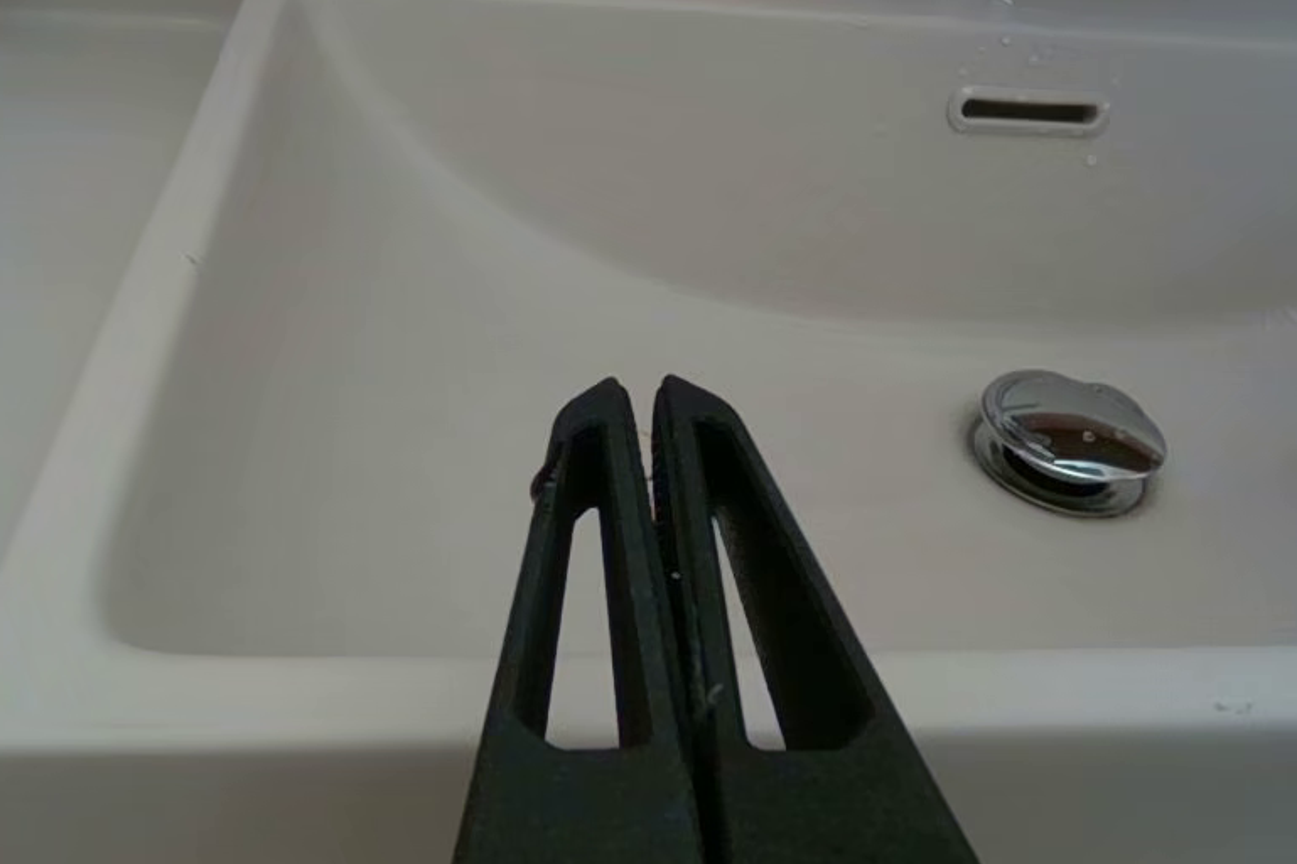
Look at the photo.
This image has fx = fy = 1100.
If the drain plug were pushed directly toward the centre of the photo, which way would it move in the image, right or left? -> left
Were the drain plug exchanged with an item placed at the very middle of the picture, in which direction, right or left, would the item be carried? -> right
